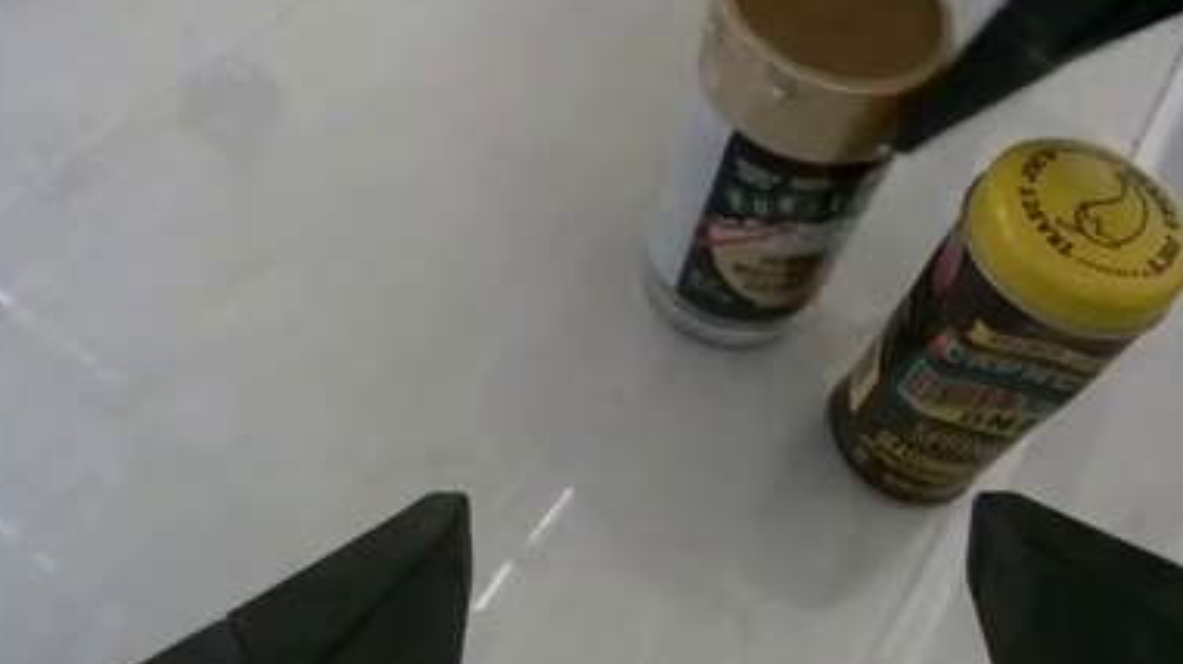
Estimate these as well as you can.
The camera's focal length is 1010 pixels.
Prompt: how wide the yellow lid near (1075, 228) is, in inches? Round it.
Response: 2 in.

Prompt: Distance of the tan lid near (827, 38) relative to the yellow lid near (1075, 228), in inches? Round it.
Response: 3 in.

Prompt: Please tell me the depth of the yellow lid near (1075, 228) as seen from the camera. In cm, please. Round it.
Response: 21 cm.

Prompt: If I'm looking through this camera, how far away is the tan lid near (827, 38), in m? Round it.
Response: 0.24 m.

